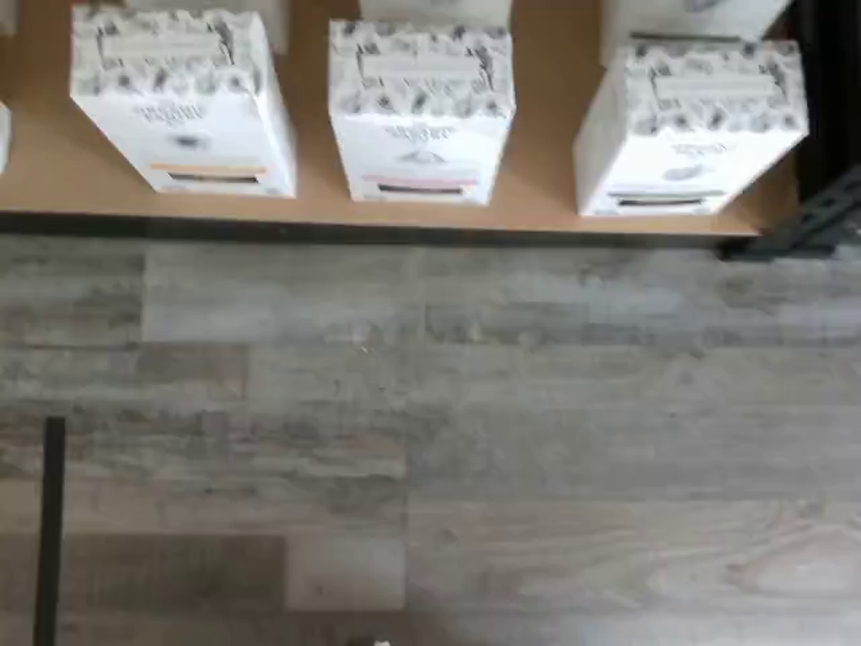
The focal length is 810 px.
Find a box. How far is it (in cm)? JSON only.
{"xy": [423, 108], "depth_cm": 53.6}
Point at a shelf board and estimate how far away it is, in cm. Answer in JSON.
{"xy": [63, 168], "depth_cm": 71.1}
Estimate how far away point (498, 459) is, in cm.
74.6
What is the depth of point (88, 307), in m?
0.761
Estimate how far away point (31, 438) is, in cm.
74.0
